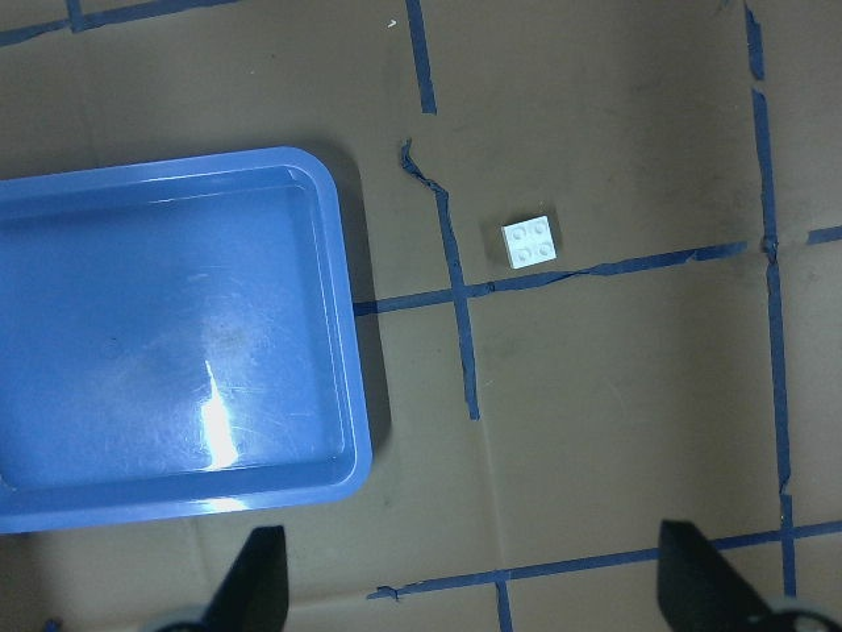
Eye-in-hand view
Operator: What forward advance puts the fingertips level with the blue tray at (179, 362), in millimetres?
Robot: 320 millimetres along the approach axis.
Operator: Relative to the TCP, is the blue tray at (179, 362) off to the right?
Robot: no
